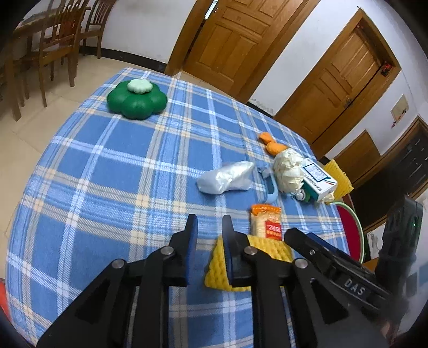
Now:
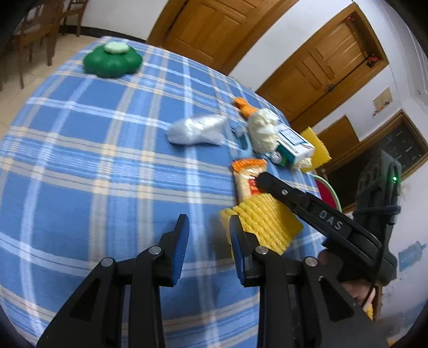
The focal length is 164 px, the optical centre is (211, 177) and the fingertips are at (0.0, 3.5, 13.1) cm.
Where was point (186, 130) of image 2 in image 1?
[216, 184]
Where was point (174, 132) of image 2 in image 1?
[205, 183]
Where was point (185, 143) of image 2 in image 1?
[216, 193]
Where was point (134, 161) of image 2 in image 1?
[167, 212]
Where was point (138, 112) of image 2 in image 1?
[168, 159]
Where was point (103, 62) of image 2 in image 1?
[128, 102]
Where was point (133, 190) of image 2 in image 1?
[167, 240]
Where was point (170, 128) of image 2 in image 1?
[200, 178]
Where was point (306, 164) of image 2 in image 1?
[329, 199]
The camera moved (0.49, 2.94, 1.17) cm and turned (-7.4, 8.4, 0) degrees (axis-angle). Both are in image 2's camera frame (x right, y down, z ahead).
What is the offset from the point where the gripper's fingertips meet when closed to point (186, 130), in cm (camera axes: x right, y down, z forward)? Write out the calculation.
In image 1: (216, 184)
Lens distortion: small
With the camera's turn undone = (216, 184) rotated by (7.4, -8.4, 0) degrees = (192, 163)
Disparity in y = 163 - 130 = 33 px
Pixels from centre = 163 - 177 = -14 px
Depth = (focal length * move down - pixels from centre * move ahead) / disparity = (164 * 2.94 - (-14) * 1.17) / 33 = (482.16 - (-16.38)) / 33 = 498.54 / 33 = 15.1 cm
Right of the camera ~ -2.4 cm
Down from the camera ~ -4.5 cm
From the fingertips = (right, down, depth) - fingertips = (-2.4, -4.5, 15.1) - (0.0, 3.5, 13.1) = (-2.4, -8.0, 2.0) cm
Would closing now pinch that exact spot? no
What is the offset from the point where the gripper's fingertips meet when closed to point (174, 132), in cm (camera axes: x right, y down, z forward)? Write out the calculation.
In image 1: (205, 183)
Lens distortion: small
With the camera's turn undone = (205, 183) rotated by (7.4, -8.4, 0) degrees = (181, 162)
Disparity in y = 162 - 132 = 30 px
Pixels from centre = 162 - 177 = -15 px
Depth = (focal length * move down - pixels from centre * move ahead) / disparity = (164 * 2.94 - (-15) * 1.17) / 30 = (482.16 - (-17.55)) / 30 = 499.71 / 30 = 16.7 cm
Right of the camera ~ -3.9 cm
Down from the camera ~ -4.7 cm
From the fingertips = (right, down, depth) - fingertips = (-3.9, -4.7, 16.7) - (0.0, 3.5, 13.1) = (-3.9, -8.2, 3.6) cm
Would closing now pinch that exact spot? no
